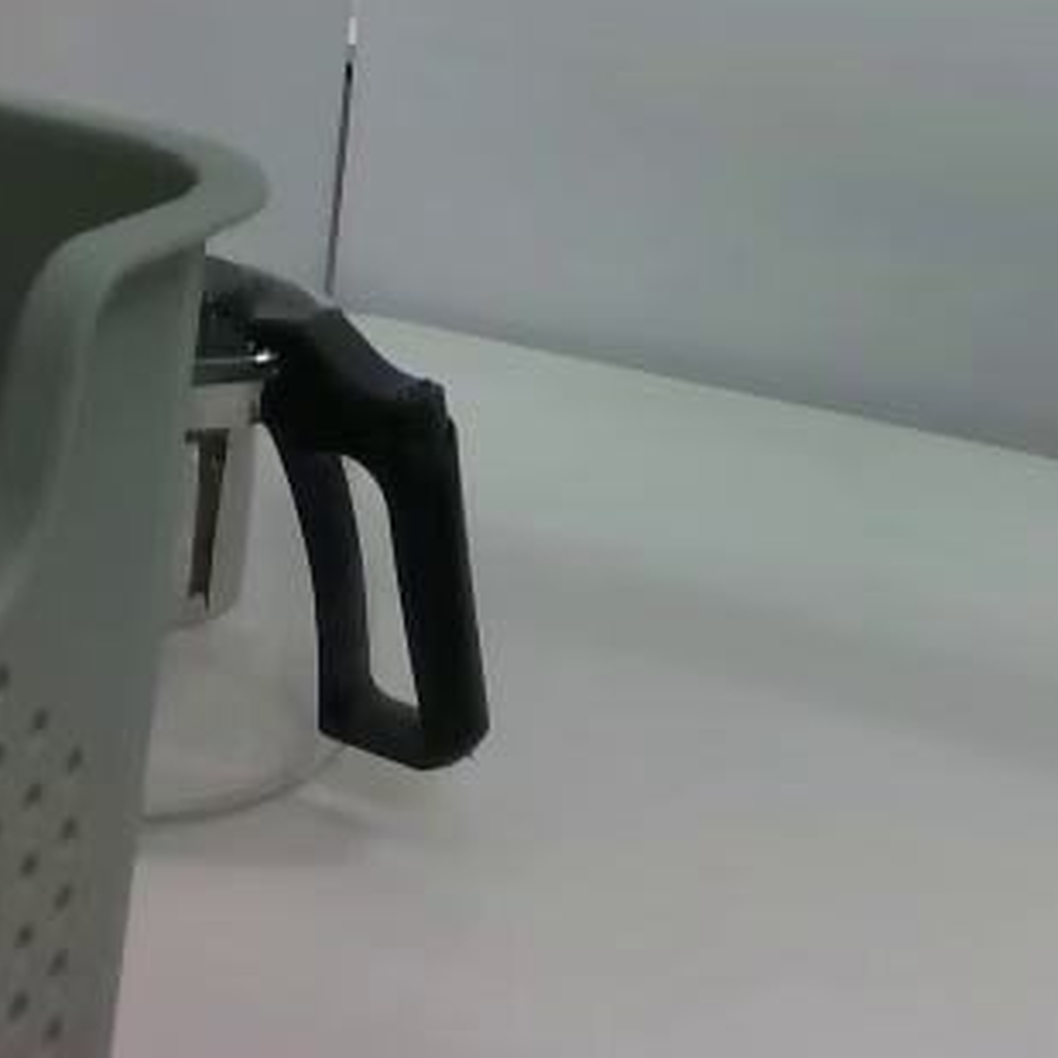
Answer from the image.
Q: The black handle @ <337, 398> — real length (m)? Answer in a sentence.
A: That's around 0.111 meters.
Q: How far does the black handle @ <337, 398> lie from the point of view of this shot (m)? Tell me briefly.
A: Close to 0.475 meters.
